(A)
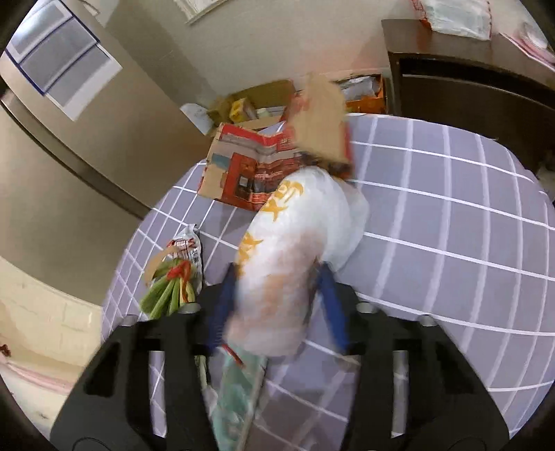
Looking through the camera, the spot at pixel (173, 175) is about 33.4 inches away.
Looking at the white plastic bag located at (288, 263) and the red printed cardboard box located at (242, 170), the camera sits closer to the white plastic bag.
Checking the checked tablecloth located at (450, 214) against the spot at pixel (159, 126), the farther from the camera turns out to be the spot at pixel (159, 126).
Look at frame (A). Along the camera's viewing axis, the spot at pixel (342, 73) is 31.2 inches out.
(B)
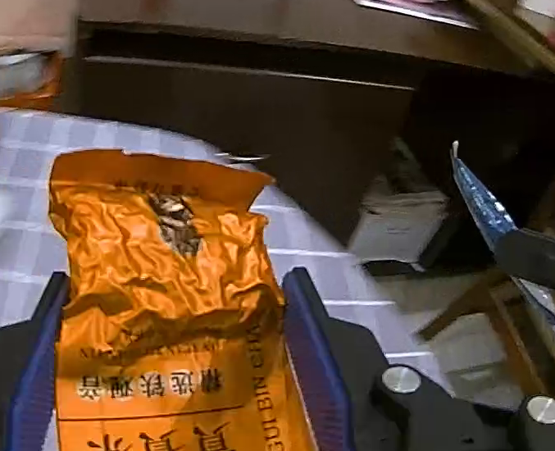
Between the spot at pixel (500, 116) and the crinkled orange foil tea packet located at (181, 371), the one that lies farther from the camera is the spot at pixel (500, 116).
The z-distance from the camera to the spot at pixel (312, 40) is 29.4 inches.
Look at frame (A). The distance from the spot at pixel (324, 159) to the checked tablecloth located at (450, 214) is 3.7 inches.
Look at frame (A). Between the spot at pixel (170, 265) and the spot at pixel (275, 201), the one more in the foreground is the spot at pixel (275, 201).
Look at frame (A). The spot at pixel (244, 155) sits 7.5 inches from the camera.
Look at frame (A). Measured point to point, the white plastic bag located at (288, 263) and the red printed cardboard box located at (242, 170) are 4.2 inches apart.
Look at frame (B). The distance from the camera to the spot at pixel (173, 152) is 14.2 inches.
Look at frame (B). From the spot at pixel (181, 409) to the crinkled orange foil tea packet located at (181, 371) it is 0.3 inches.
